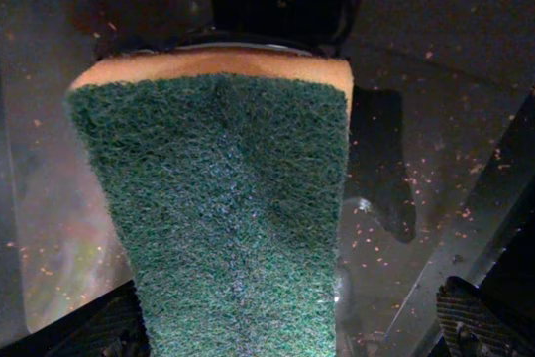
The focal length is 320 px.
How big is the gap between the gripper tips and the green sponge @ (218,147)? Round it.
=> about 0.05 m
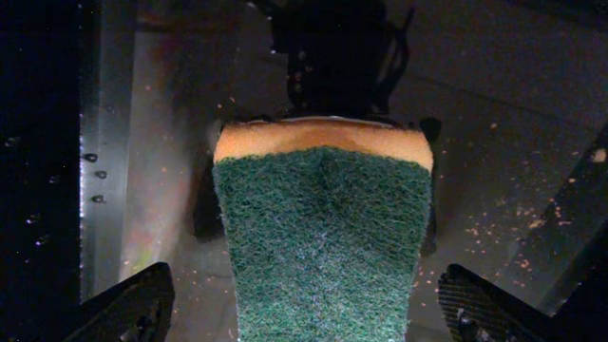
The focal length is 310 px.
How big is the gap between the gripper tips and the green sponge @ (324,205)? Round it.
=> about 0.03 m
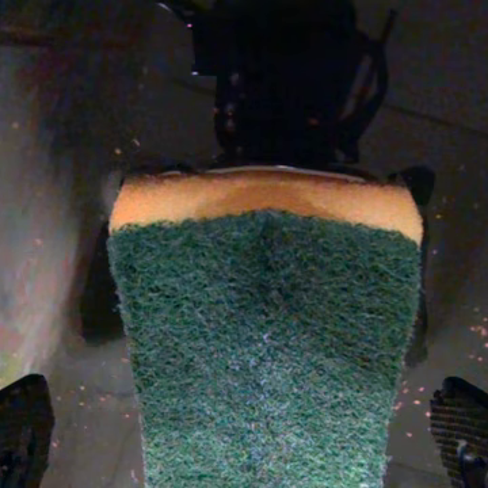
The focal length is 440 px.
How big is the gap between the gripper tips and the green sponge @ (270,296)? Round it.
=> about 0.03 m
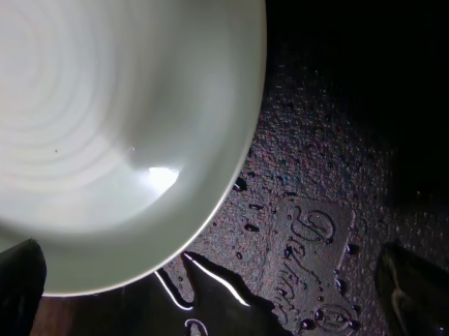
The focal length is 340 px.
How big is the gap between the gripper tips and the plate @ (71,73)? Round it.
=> about 0.08 m
